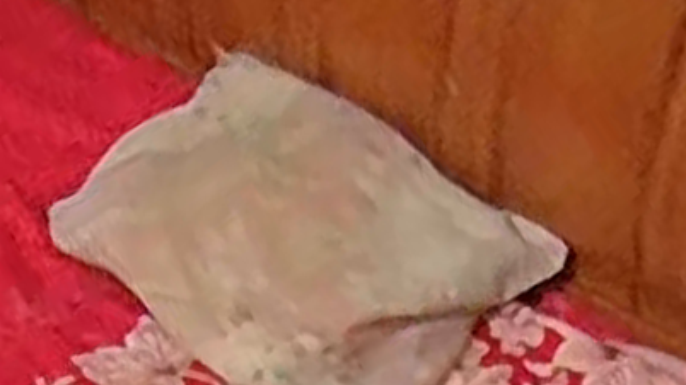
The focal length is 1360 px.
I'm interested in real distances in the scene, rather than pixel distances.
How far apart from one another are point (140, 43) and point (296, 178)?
32.0 centimetres

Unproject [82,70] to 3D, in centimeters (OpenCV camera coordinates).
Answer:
(-24.1, -11.3, 127.0)

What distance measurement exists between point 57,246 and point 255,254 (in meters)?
0.18

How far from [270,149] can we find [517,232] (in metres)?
0.20

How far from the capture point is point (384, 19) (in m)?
1.04

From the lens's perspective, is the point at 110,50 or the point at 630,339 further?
the point at 110,50

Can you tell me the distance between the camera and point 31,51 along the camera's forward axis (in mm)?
1306

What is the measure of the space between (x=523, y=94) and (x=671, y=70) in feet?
0.38

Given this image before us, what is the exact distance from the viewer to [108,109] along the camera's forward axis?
4.004 feet

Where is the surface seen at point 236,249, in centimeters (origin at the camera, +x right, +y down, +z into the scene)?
(-7.7, 4.1, 97.9)

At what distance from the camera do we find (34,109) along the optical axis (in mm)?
1237

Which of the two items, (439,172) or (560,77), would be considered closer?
(560,77)

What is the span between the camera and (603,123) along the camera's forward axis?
0.91 m

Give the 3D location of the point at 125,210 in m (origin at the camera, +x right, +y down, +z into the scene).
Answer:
(-0.162, 0.014, 1.018)

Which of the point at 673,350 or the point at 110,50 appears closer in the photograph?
the point at 673,350

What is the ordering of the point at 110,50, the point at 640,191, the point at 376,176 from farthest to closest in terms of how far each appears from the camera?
1. the point at 110,50
2. the point at 376,176
3. the point at 640,191

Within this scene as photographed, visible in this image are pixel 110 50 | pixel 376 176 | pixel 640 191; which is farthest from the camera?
pixel 110 50

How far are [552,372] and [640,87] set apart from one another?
203 mm

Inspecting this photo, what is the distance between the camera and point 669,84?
875mm

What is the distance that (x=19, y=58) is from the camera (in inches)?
51.18

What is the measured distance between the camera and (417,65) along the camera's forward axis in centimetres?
102.3

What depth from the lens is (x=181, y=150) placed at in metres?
1.05

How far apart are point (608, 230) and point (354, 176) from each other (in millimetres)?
193
